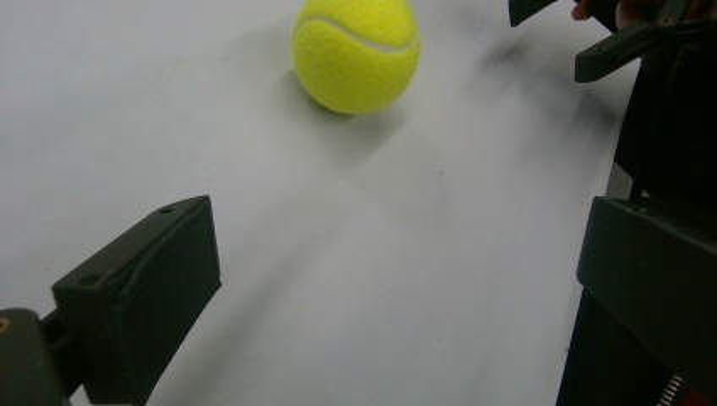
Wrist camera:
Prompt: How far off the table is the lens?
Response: 15.8 cm

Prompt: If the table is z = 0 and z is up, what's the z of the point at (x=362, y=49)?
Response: 5.4 cm

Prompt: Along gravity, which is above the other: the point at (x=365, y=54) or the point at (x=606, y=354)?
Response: The point at (x=365, y=54)

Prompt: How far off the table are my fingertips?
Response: 6.5 cm

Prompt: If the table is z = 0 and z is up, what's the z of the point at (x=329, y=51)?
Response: 4.7 cm

